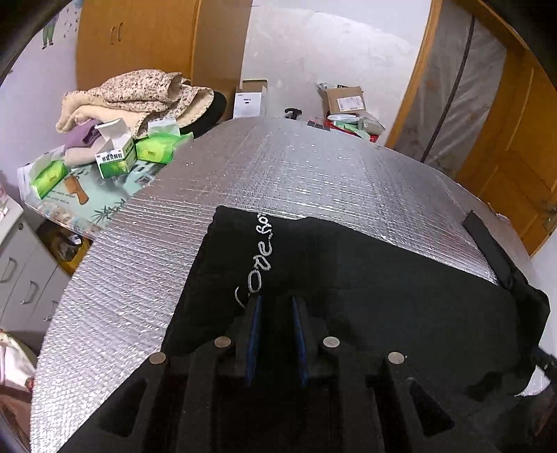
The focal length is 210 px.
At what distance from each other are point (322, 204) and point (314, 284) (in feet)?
0.328

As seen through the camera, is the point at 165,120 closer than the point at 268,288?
No

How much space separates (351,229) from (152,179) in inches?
8.92

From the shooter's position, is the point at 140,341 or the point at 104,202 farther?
the point at 104,202

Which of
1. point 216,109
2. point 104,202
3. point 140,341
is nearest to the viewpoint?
point 140,341

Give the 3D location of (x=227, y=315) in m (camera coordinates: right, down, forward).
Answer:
(-0.029, 0.042, 0.119)

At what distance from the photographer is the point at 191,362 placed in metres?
0.067

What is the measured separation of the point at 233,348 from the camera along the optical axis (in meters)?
0.074

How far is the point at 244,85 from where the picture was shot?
0.995 meters

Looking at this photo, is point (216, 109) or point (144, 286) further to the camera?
point (216, 109)

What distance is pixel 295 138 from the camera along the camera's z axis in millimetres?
322

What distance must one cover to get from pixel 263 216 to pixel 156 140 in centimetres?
43.3

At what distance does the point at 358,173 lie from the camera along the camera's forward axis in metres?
0.272

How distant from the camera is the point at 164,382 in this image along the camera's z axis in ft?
0.177

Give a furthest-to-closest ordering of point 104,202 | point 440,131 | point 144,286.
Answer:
point 440,131 > point 104,202 > point 144,286

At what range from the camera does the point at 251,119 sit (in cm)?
36.9

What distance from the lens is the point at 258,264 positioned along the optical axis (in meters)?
0.146

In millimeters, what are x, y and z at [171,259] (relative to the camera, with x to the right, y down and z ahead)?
(-80, 12, 148)

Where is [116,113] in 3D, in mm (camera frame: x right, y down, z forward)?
(-429, -349, 367)

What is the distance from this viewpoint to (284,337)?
11.3cm

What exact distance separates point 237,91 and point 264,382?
1.333 metres

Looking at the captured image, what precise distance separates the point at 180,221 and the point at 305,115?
1221mm
